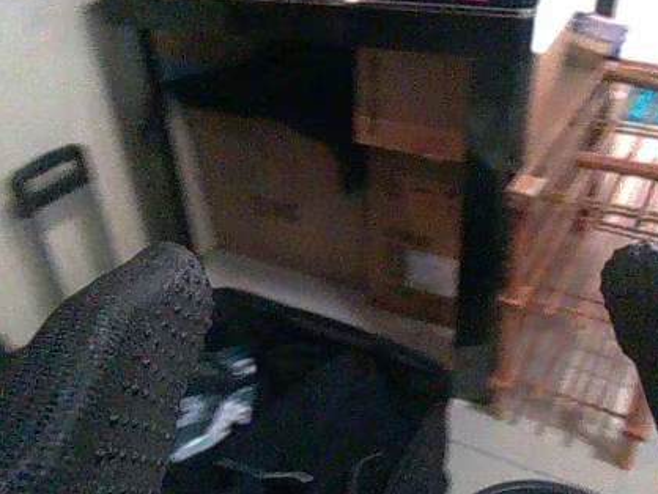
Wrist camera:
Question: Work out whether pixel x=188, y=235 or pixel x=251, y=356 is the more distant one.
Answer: pixel x=188, y=235

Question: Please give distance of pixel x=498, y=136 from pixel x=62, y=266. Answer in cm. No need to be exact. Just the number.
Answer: 72

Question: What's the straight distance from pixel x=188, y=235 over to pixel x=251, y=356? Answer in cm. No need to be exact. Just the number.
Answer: 31

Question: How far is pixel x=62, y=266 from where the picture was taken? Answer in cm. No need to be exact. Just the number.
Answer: 107

